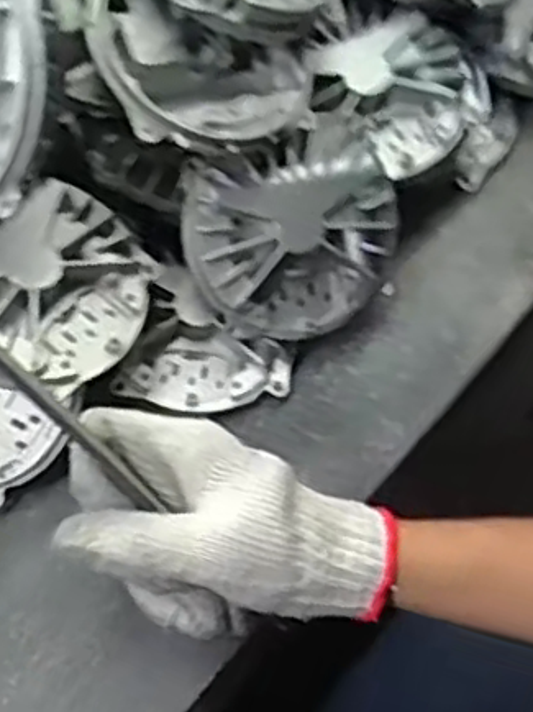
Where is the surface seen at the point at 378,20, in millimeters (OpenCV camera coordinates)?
(58, -181, 545)

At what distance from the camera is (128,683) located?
0.442 m

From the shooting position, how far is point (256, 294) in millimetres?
493

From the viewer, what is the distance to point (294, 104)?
470 millimetres

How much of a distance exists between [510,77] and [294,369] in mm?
214

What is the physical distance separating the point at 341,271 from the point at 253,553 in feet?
0.573

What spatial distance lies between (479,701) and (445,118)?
33.7 centimetres

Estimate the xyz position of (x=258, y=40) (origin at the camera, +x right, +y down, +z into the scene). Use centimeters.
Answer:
(-0.6, -14.8, 46.5)

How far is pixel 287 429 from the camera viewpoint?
1.658 feet

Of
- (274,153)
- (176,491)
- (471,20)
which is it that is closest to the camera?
(176,491)

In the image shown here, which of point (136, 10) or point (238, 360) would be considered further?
point (238, 360)

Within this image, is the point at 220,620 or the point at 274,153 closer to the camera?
the point at 220,620

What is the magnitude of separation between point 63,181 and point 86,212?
0.019 m

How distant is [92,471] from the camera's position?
39.9cm

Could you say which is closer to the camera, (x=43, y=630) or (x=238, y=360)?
(x=43, y=630)

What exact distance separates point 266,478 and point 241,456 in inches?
0.56

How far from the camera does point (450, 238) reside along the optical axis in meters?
0.571

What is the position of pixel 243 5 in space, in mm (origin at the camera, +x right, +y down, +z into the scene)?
(-12, -155, 439)

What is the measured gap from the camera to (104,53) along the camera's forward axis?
430 millimetres

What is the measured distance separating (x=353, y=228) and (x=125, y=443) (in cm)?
16.9

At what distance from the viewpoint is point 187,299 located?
50.7 cm

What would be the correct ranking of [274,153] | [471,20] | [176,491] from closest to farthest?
[176,491]
[274,153]
[471,20]

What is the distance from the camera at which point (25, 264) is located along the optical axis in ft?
1.416
